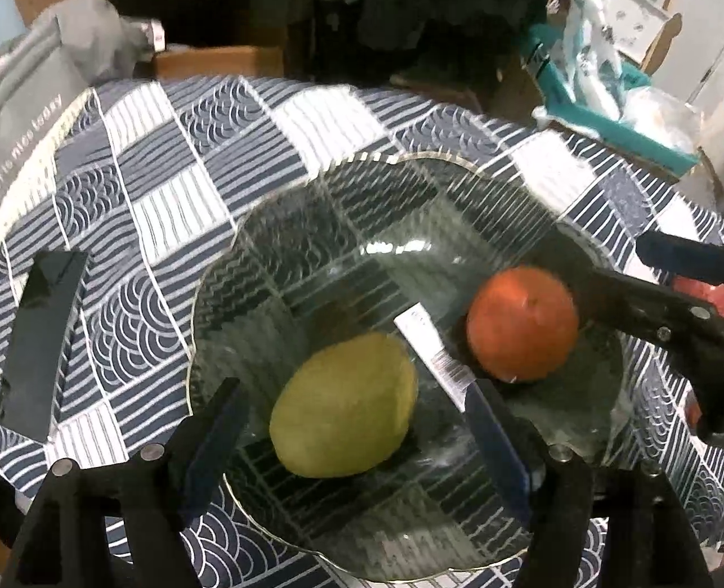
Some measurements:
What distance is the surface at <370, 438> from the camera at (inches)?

about 5.6 inches

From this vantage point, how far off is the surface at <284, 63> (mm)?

about 578 millimetres

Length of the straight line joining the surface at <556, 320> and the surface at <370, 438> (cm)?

about 11.4 centimetres

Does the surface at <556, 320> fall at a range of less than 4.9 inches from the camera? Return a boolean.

false

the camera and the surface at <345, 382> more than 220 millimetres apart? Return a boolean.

false

